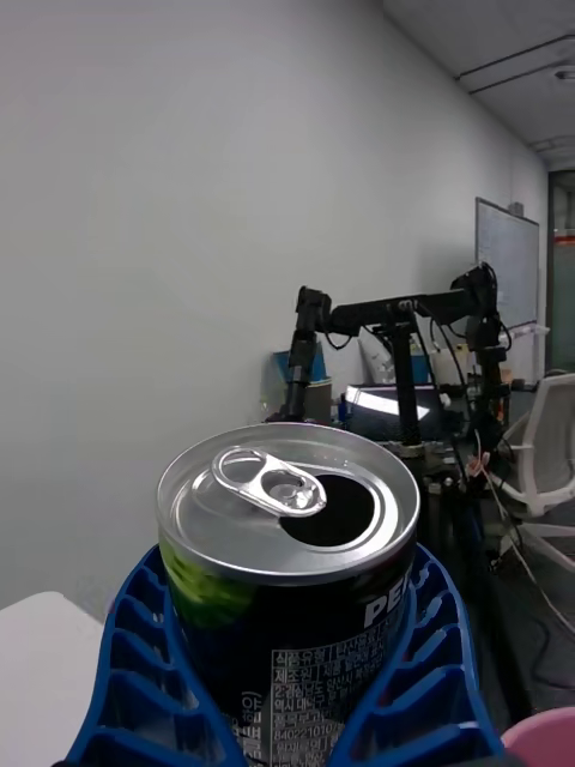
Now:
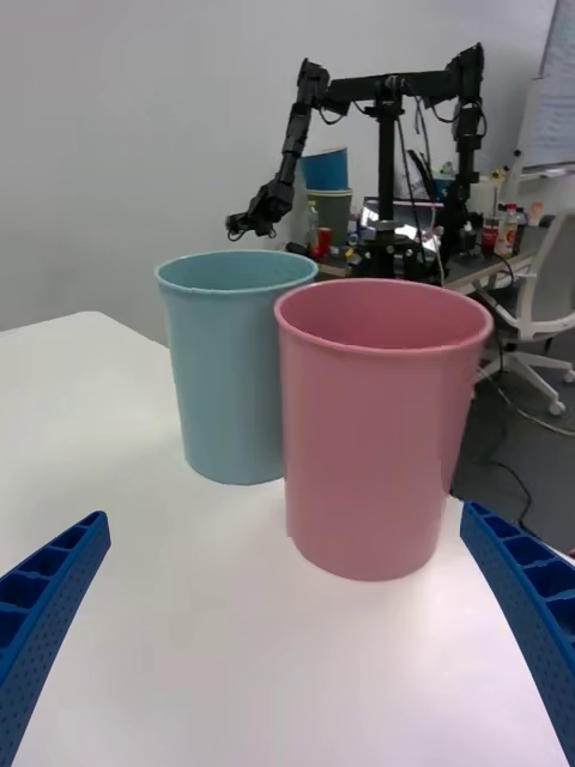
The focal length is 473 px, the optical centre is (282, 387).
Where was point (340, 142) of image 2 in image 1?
hidden
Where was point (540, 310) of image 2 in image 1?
[542, 480]
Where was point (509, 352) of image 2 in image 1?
[517, 526]
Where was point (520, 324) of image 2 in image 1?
[527, 498]
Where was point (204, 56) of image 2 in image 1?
[177, 271]
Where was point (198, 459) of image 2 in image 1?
out of view
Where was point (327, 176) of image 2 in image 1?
hidden
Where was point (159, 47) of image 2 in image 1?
[133, 267]
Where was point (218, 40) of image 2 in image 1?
[190, 256]
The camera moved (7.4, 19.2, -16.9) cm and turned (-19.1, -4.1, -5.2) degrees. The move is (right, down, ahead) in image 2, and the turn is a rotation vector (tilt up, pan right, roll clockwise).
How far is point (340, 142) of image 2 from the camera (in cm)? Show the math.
In image 1: hidden, so can't triangulate
Depth by eye ~ 209.2 cm
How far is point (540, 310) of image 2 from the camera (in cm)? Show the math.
In image 1: (542, 480)
Lens distortion: small
With the camera's turn undone = (542, 480) rotated by (19.1, 4.1, 5.2) degrees = (580, 347)
Parallax in x = 580 - 540 = 40 px
Pixels from centre = 580 - 282 = 298 px
Depth = (focal length * move right - pixels from centre * move ahead) / parallax = (473 * 7.4 - 298 * (-16.9)) / 40 = (3500.2 - (-5036.2)) / 40 = 8536.4 / 40 = 213.4 cm
